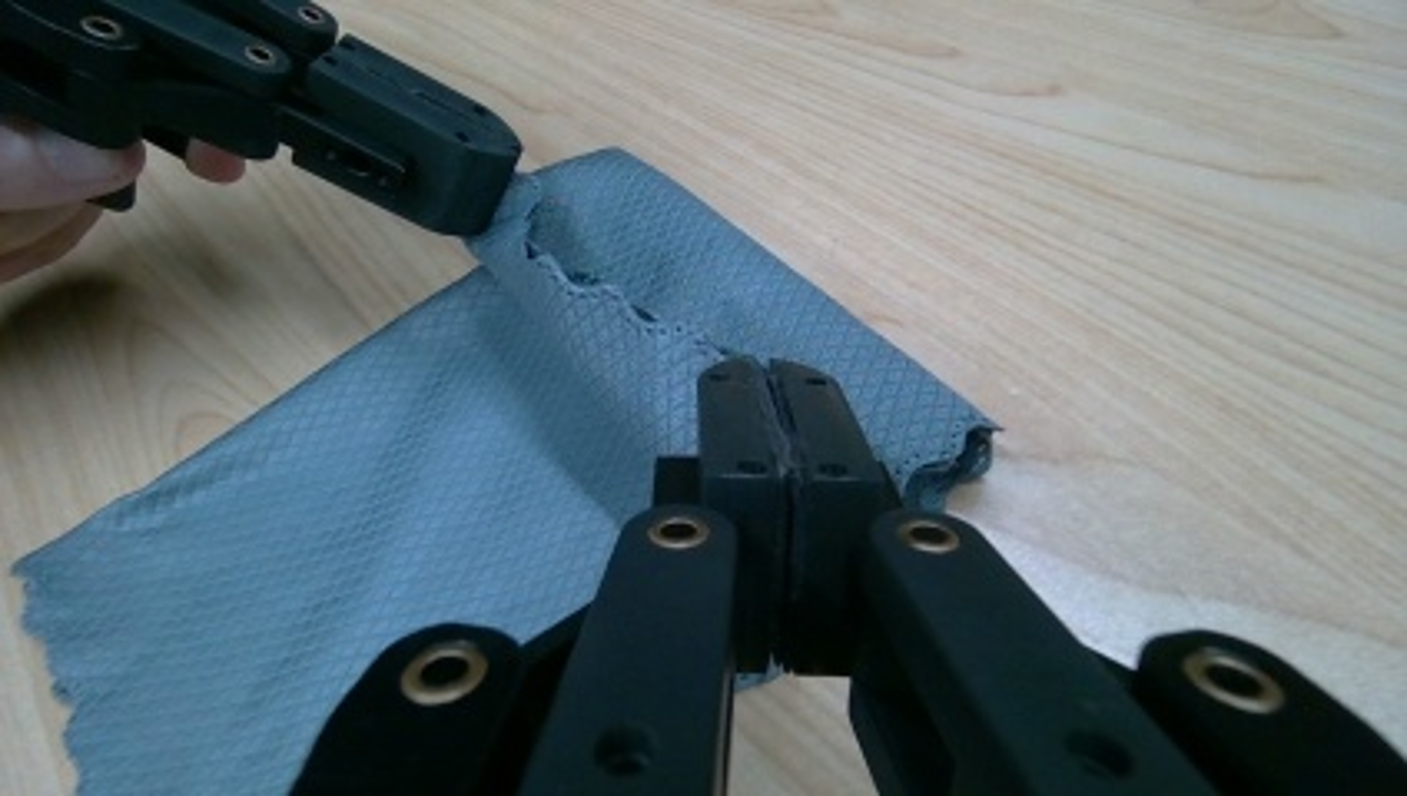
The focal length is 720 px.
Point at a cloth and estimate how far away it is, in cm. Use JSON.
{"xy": [416, 499], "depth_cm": 14.1}
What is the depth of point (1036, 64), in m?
0.206
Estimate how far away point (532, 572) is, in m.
0.124
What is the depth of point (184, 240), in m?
0.214
